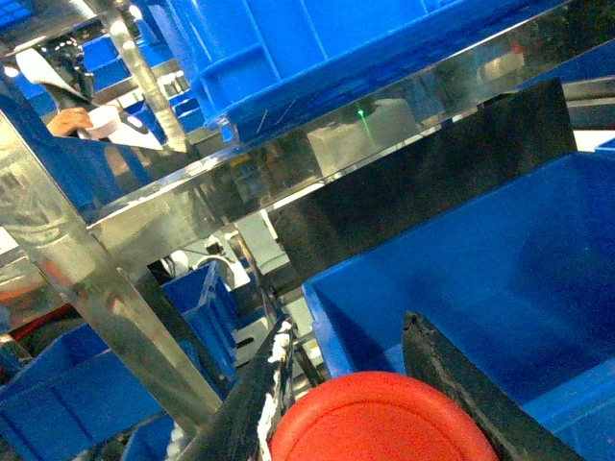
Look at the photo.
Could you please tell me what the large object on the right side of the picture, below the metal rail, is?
It is an open blue plastic bin.

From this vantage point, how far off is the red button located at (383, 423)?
about 0.065 m

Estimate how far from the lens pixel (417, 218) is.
about 0.583 m

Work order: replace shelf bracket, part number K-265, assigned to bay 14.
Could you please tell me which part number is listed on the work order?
The part number listed is K-265.

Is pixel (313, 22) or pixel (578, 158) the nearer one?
pixel (313, 22)

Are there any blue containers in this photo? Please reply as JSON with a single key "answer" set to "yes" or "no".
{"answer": "yes"}

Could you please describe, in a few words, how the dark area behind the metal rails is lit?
Dim and heavily shadowed.

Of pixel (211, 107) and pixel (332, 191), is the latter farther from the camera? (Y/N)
Y

